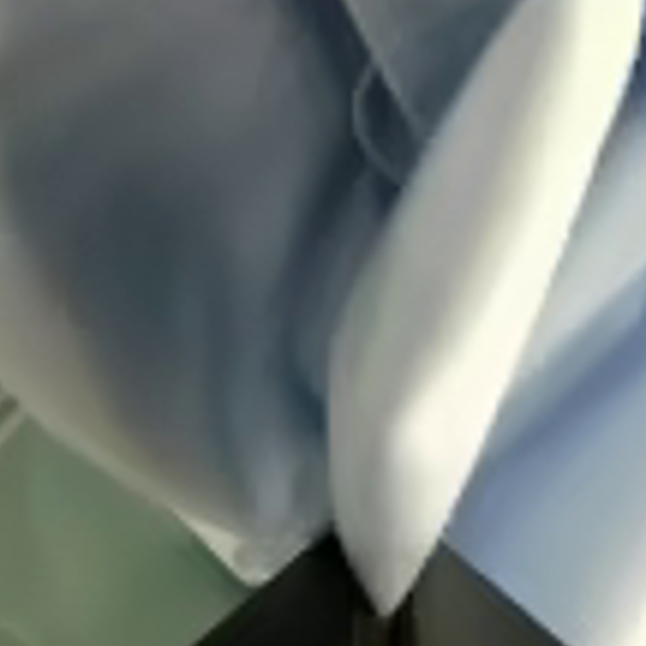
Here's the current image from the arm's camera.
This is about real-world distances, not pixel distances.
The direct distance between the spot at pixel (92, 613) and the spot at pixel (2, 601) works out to 1.7 cm.
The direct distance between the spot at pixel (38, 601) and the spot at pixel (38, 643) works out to 0.7 cm.
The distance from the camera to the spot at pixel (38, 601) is 17.7 cm.
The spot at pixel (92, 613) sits 18.5 cm from the camera.
